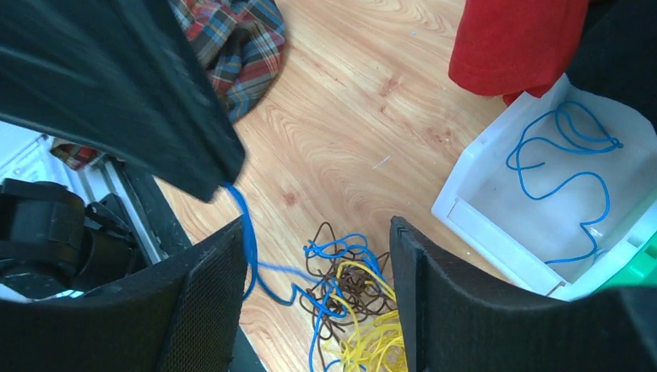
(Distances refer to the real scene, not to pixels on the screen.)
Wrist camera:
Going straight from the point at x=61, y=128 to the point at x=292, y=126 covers 34.7 cm.
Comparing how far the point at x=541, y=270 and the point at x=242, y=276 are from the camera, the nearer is the point at x=242, y=276.
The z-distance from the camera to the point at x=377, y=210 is 35.5 cm.
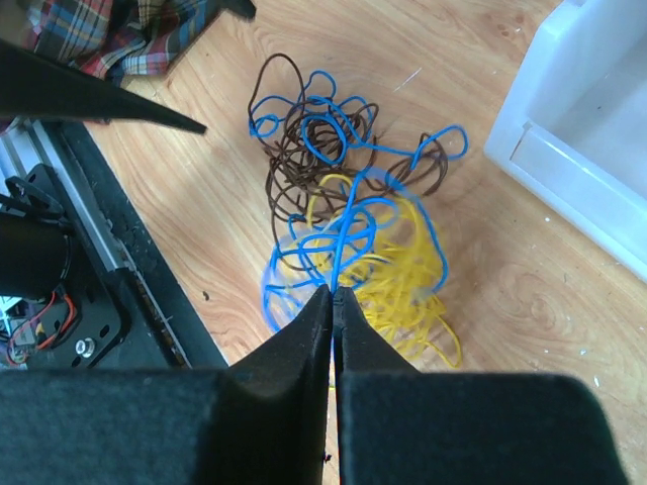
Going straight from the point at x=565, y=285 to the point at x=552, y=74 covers 10.2 cm.
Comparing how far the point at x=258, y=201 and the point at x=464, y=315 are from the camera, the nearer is the point at x=464, y=315.
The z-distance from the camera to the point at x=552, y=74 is 17.3 cm.
